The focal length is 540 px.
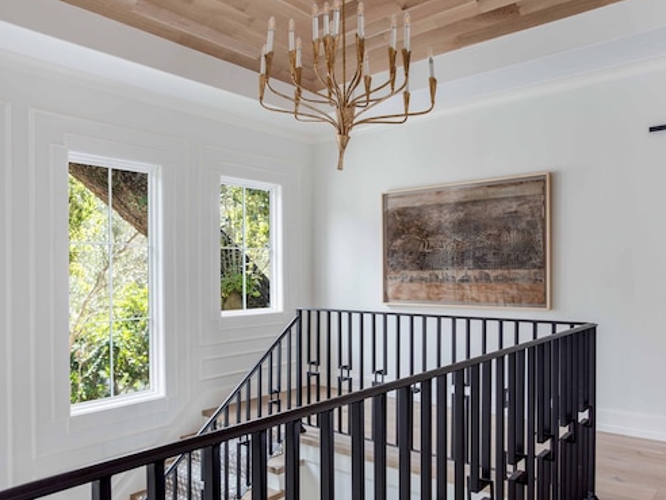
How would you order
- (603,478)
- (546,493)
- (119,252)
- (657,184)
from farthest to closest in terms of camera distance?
(119,252)
(657,184)
(603,478)
(546,493)

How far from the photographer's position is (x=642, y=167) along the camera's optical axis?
147 inches

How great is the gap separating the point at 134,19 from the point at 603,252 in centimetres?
364

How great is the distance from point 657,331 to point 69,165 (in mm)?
4395

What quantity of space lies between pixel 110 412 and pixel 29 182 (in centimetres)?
176

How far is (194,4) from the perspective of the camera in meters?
3.62

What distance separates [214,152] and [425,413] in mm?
3845

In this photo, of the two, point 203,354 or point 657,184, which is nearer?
point 657,184

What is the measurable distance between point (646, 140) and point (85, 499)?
4.79 meters

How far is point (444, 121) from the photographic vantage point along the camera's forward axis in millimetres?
4770

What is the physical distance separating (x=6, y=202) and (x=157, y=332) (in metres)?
1.49

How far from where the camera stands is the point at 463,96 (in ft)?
14.3

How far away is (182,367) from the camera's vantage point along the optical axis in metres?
4.64

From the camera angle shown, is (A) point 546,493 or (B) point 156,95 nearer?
(A) point 546,493

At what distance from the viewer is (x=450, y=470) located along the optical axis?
314 centimetres

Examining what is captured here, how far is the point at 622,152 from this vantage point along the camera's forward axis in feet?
12.5

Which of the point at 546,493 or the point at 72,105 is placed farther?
the point at 72,105

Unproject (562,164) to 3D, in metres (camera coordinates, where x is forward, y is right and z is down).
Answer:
(4.10, 1.77, -0.66)

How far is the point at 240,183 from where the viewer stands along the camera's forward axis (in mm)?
5289

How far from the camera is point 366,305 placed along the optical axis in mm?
5337

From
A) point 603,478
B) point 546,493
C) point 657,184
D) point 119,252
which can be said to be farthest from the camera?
point 119,252

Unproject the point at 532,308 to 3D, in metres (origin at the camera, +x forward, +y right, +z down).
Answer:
(4.19, 1.58, 0.46)

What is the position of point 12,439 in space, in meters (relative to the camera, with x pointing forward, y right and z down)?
(3.63, -2.08, 1.24)
